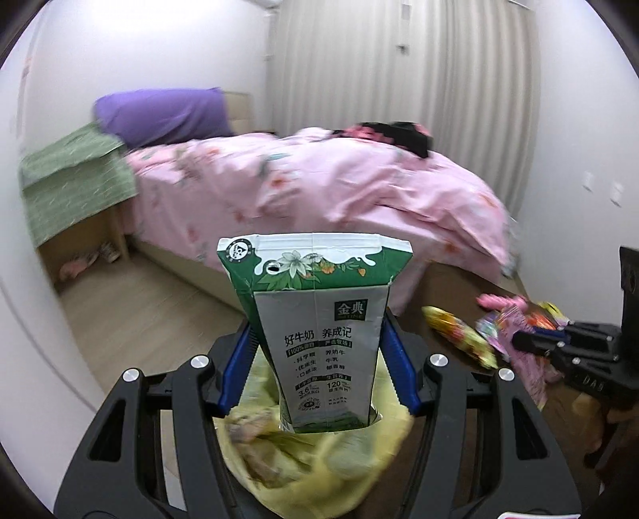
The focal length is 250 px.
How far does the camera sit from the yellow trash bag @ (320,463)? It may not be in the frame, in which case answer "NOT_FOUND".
17.5 cm
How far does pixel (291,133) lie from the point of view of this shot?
240.4 cm
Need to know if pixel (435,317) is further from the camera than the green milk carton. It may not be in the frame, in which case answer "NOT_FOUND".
yes
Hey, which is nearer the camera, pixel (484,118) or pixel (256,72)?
pixel (484,118)
